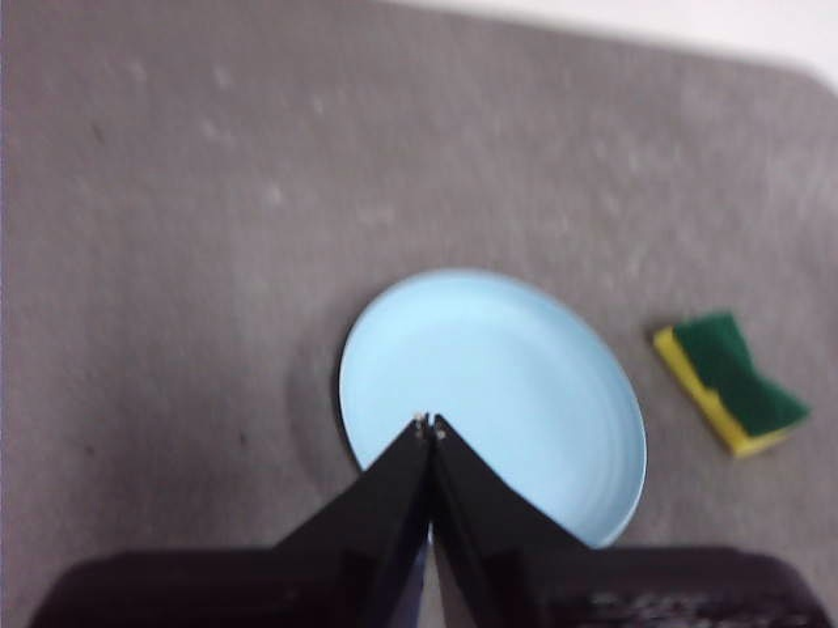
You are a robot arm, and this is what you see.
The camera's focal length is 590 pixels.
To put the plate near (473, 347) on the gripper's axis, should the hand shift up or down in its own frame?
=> down
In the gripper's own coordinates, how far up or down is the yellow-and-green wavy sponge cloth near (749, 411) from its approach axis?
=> 14.0 cm down
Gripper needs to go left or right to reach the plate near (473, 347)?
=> right
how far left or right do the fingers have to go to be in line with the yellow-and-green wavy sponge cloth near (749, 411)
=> 22.6 cm right
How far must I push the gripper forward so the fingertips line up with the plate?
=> 26.8 cm
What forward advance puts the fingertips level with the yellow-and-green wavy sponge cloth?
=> 25.7 cm
